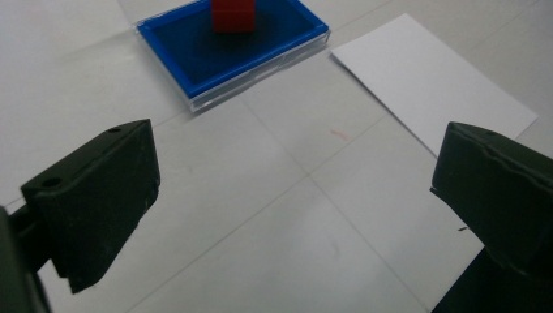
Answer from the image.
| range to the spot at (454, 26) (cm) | 28 |
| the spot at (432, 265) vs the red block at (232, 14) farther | red block at (232, 14) |
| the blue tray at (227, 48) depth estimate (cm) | 22 |
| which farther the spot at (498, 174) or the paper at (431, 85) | paper at (431, 85) |
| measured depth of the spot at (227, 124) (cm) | 20 |
